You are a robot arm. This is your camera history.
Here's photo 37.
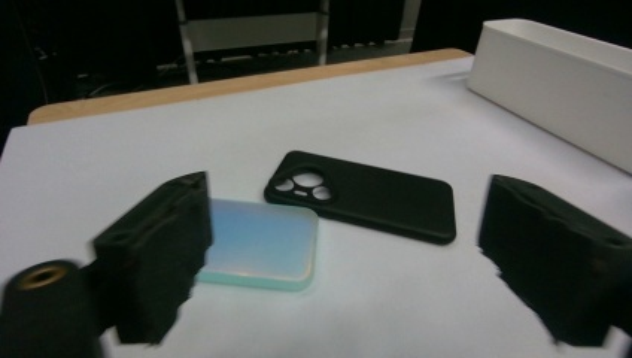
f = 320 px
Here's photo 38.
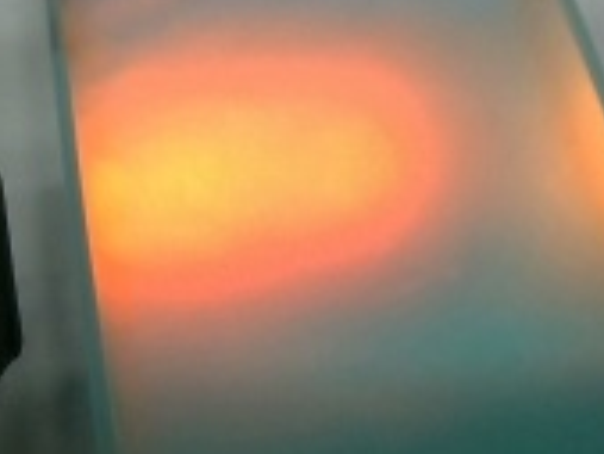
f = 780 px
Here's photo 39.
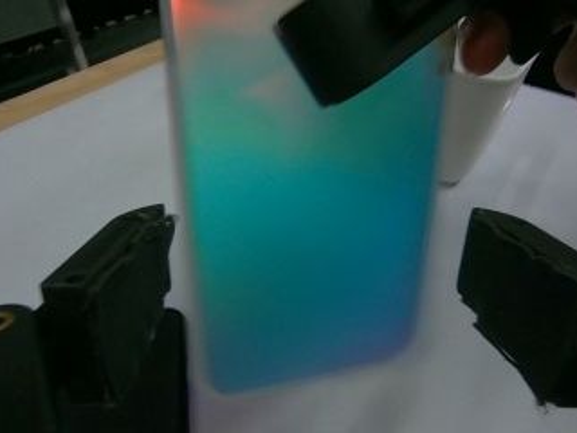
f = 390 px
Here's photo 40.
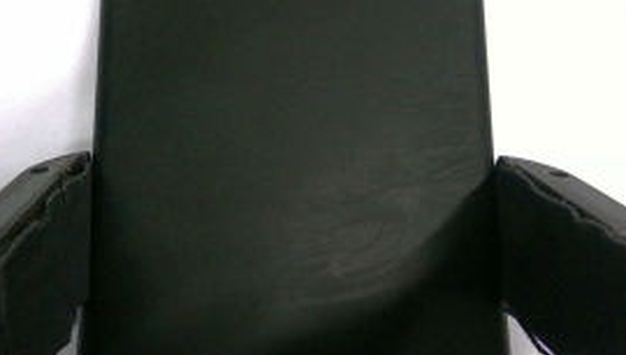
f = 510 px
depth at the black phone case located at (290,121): 9cm.
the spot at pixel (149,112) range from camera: 8cm.
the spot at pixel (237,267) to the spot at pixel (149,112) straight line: 3cm.
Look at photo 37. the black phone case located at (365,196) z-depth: 28cm.
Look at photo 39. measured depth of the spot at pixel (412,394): 20cm.
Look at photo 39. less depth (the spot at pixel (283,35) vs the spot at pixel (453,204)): The spot at pixel (283,35).
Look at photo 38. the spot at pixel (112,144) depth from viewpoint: 11cm.
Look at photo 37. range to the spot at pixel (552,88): 39cm.
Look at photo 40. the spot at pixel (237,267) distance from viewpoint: 8cm.
